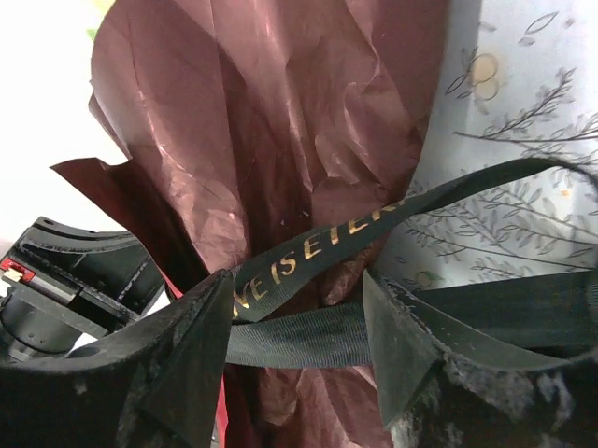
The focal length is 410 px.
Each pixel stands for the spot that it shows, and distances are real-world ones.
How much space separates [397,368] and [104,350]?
63mm

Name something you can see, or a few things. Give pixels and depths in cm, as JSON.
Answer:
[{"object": "paper", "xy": [273, 140], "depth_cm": 15.6}]

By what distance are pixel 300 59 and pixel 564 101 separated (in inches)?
3.50

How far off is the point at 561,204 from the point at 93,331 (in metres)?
0.29

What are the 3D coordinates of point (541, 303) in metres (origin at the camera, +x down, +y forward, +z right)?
(0.027, 0.135, 0.082)

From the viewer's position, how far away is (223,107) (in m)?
0.15

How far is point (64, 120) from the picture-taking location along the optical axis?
595mm

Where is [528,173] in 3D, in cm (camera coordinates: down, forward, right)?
(-1.8, 14.4, 8.2)

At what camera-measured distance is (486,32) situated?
0.14 meters

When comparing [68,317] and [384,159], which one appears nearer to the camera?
[384,159]

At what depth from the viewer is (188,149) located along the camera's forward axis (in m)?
0.15

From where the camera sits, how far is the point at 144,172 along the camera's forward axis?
160 mm

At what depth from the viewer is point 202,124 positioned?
147mm

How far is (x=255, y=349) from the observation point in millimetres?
152

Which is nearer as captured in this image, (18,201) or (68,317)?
(68,317)

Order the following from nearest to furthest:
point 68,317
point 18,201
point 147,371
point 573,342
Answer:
1. point 147,371
2. point 573,342
3. point 68,317
4. point 18,201

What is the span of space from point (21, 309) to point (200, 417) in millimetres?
252

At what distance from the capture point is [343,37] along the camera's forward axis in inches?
5.23
